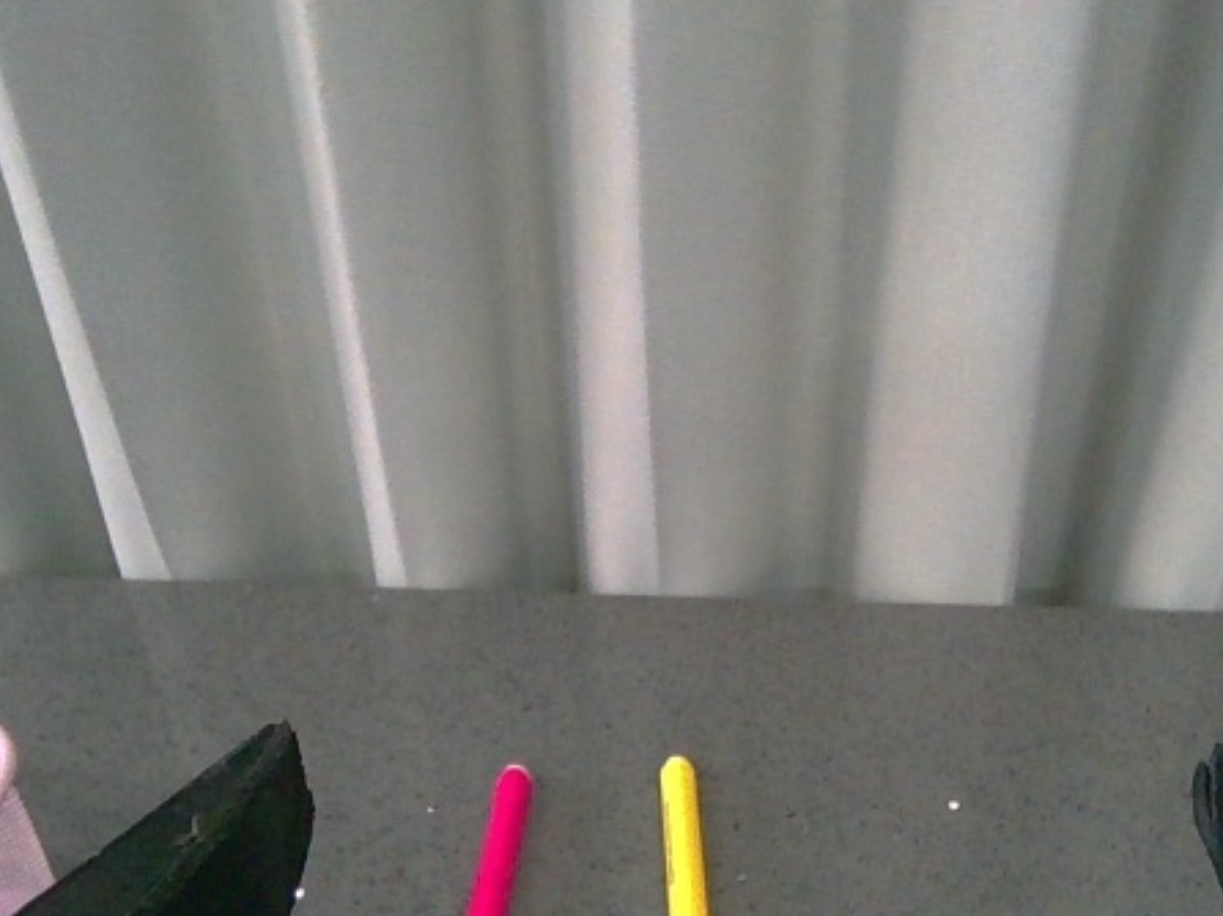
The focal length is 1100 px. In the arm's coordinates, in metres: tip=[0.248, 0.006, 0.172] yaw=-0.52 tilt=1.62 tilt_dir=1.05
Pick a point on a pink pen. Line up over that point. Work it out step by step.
Pink pen: pixel (486, 895)
Where the gripper would land: below the image
Error right in the image ~ -0.082 m
Error up in the image ~ 0.244 m
Image right, in the arm's axes = (cos(yaw), sin(yaw)) = (cos(-0.52), sin(-0.52)) = (0.868, -0.497)
Image up, in the arm's axes = (-sin(yaw), cos(yaw)) = (0.497, 0.868)
Move = error right * image right + error up * image up = -0.082 * (0.868, -0.497) + 0.244 * (0.497, 0.868) = (0.050, 0.253) m
Goal = tip + move = (0.248, 0.006) + (0.050, 0.253) = (0.298, 0.259) m
Length of the move = sqrt(0.050**2 + 0.253**2) = 0.258 m
Already lined up (within 0.02 m)? 0.258 >= 0.02, so no
